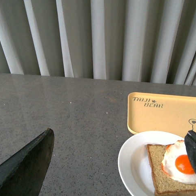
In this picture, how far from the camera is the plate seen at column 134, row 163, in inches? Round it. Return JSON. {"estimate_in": 14}
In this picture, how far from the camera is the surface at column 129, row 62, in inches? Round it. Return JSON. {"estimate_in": 26}
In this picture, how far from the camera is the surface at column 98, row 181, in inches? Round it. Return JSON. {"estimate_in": 13}
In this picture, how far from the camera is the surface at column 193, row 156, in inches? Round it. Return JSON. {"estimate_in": 3}
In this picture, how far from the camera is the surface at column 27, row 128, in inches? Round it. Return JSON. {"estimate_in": 18}
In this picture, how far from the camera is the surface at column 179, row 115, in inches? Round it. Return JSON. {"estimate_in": 20}
